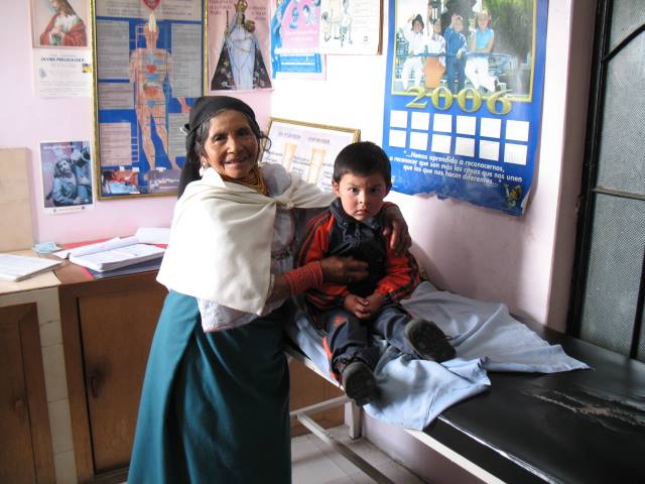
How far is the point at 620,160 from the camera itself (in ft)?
5.63

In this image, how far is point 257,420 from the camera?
1.90 meters

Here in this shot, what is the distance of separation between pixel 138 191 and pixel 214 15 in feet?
2.79

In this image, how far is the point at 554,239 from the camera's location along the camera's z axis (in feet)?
5.93

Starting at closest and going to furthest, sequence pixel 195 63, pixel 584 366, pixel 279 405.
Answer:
pixel 584 366, pixel 279 405, pixel 195 63

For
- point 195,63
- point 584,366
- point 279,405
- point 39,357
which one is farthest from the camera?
point 195,63

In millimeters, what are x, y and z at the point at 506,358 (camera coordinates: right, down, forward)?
(460, 291, 1623)

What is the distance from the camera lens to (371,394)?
150 cm

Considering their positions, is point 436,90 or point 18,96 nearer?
point 436,90

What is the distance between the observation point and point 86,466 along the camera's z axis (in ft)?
8.10

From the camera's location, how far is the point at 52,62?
260 cm

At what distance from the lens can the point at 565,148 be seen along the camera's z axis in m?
1.76

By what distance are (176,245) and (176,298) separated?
195 mm

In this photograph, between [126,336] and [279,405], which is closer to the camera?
[279,405]

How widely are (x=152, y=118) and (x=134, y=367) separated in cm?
107

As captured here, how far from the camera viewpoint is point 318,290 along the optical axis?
1.85 meters

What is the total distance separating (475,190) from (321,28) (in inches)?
39.7

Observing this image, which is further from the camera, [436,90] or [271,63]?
[271,63]

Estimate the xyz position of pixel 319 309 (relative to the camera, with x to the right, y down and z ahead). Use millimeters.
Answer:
(-7, 192, 1855)

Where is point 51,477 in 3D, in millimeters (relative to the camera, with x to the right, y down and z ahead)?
(-1004, 873, 2408)

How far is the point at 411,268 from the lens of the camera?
1.89m

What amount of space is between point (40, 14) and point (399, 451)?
2.25m

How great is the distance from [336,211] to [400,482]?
4.08 feet
